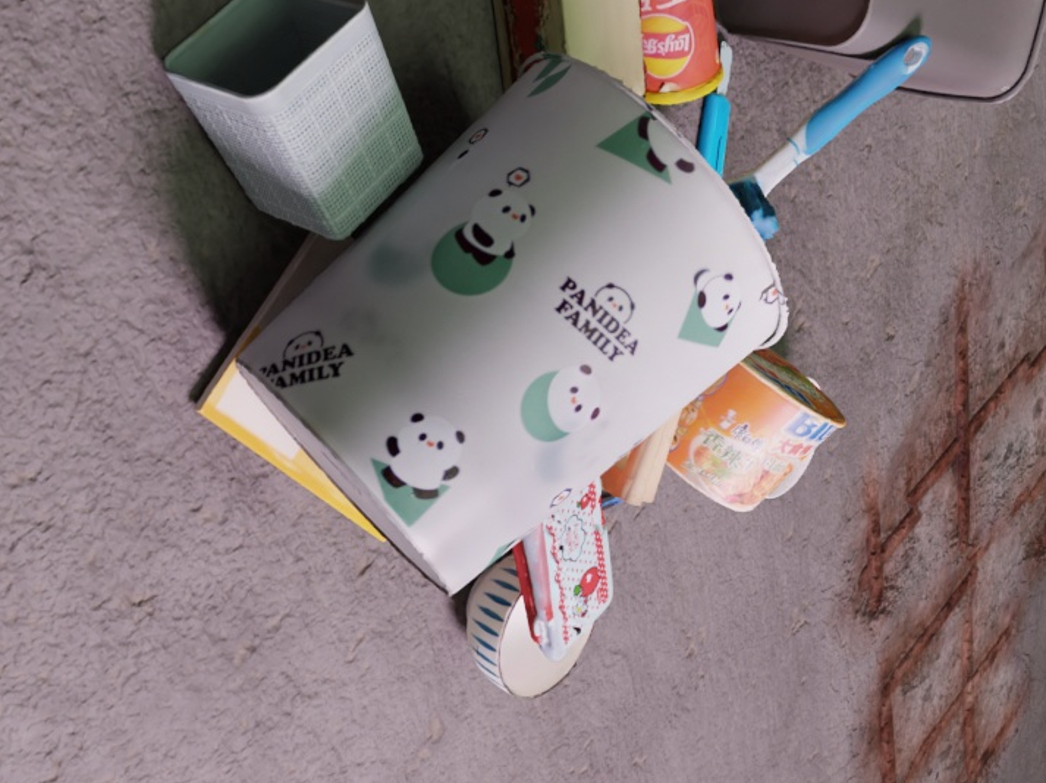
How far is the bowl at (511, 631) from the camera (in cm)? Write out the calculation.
Edge pixels: (468, 591), (570, 673)
Real span ≈ 10.2 cm
Apparent span = √((570 − 468)² + (673 − 591)²) = 131 px
Focal length ≈ 1350 px
Distance = focal length × real span / apparent span = 1350 × 10.2 / 131 = 105.1 cm
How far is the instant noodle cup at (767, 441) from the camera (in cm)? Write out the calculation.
Edge pixels: (802, 373), (700, 493)
Real span ≈ 13.3 cm
Apparent span = √((802 − 700)² + (493 − 373)²) = 157 px
Distance = focal length × real span / apparent span = 1350 × 13.3 / 157 = 114.4 cm
